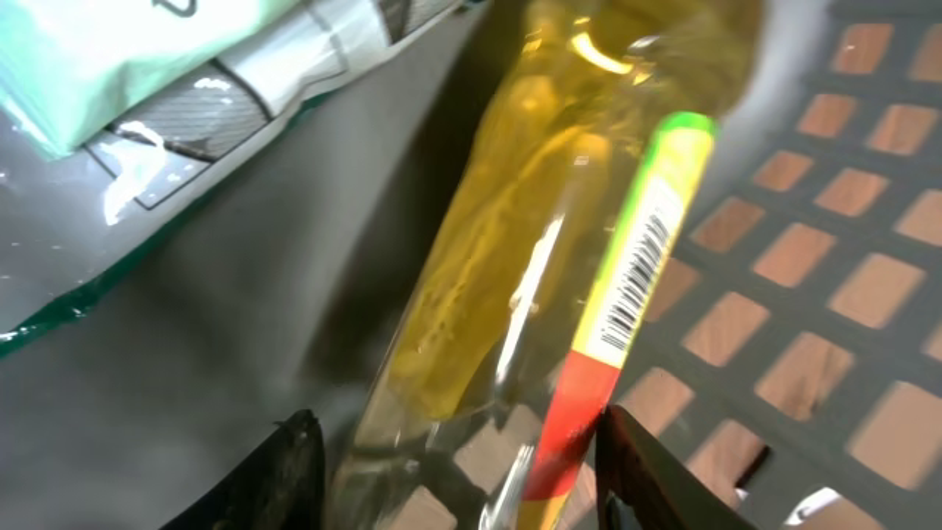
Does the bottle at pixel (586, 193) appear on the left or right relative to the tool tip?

Right

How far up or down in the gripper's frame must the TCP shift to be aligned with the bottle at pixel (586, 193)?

Up 4.8 cm

